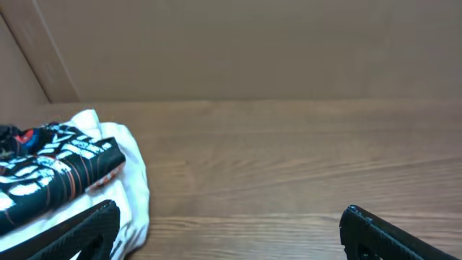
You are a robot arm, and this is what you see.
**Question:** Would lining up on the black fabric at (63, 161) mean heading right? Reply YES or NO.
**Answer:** NO.

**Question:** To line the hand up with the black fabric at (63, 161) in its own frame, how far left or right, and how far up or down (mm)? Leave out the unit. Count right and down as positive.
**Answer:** -199, 82

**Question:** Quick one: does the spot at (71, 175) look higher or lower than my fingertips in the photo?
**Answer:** Higher.

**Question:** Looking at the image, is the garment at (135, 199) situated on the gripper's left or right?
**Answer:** left

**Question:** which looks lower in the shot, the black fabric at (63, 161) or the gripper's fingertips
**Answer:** The gripper's fingertips.

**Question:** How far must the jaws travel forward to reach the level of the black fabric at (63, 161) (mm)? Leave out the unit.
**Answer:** 160

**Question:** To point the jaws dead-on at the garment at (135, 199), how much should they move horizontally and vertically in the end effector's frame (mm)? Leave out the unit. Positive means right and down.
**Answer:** -138, 165

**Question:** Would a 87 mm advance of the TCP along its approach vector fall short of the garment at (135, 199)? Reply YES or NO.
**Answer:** YES.

